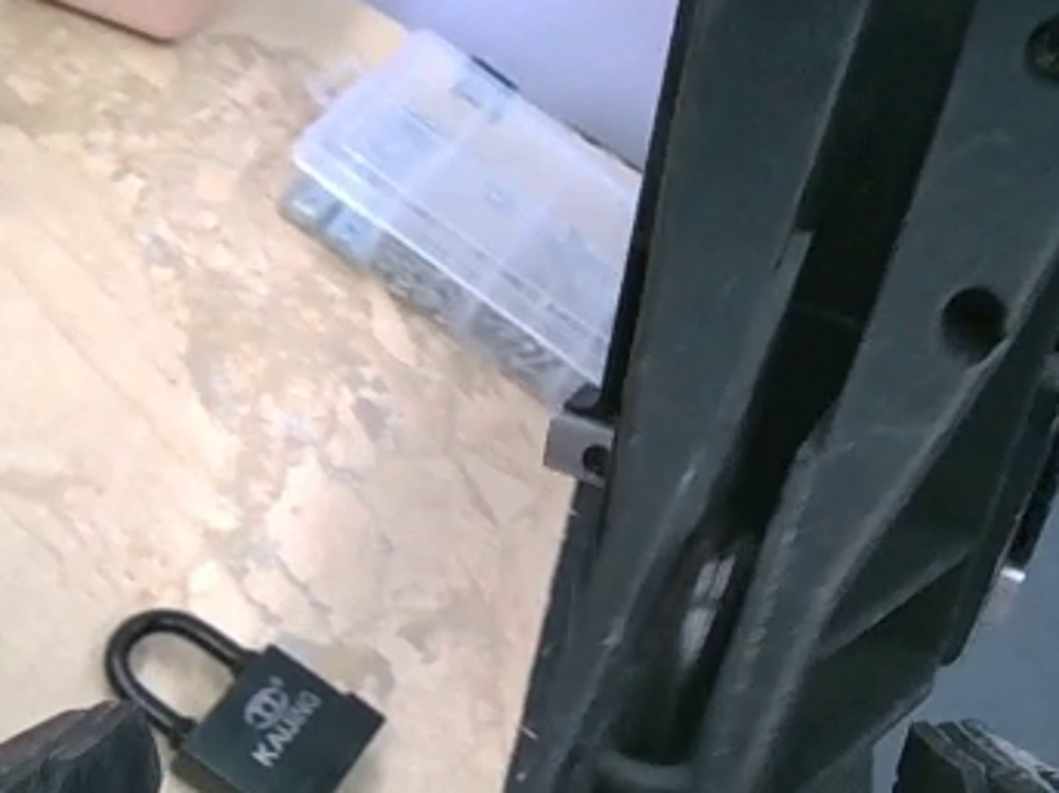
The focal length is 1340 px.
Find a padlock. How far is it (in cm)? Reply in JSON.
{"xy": [267, 754], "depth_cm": 41.8}
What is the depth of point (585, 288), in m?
0.613
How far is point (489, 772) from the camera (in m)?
0.490
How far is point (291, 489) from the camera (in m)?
0.513
